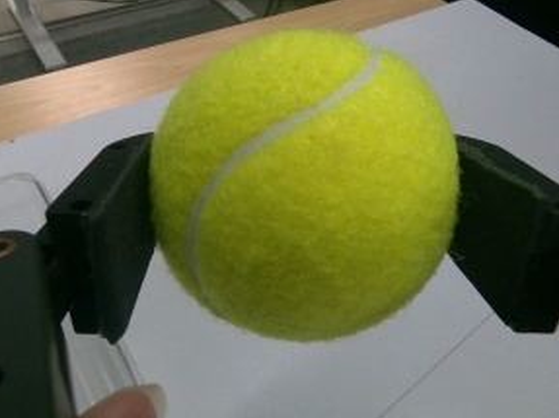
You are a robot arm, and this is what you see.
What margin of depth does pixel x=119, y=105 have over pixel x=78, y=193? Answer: Depth difference is 30.7 cm.
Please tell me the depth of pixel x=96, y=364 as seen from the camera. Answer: It's 22.2 cm away.
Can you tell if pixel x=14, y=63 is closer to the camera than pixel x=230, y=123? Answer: No
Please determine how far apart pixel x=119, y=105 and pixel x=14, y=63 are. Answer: Estimated: 137.7 cm.
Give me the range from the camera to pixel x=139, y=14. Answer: I'd say 175.4 cm.
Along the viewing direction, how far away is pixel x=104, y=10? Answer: That's 172.8 cm.
